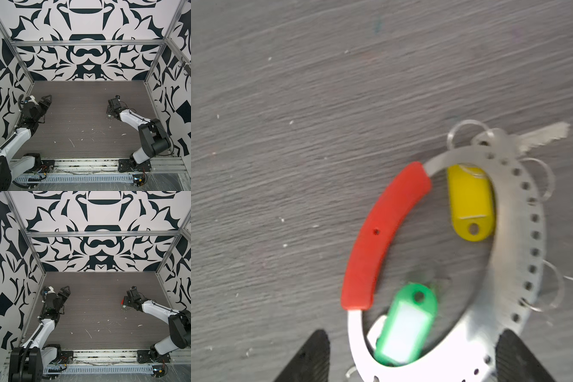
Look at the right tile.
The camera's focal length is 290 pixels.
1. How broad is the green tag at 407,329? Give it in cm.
Roughly 2.3 cm.
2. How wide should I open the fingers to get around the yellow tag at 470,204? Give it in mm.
Just about 24 mm.
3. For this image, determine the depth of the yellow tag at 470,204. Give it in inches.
About 6.3 in.
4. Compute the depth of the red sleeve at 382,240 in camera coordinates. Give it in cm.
It's 15.5 cm away.
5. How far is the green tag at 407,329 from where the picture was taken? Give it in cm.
Close to 14.8 cm.
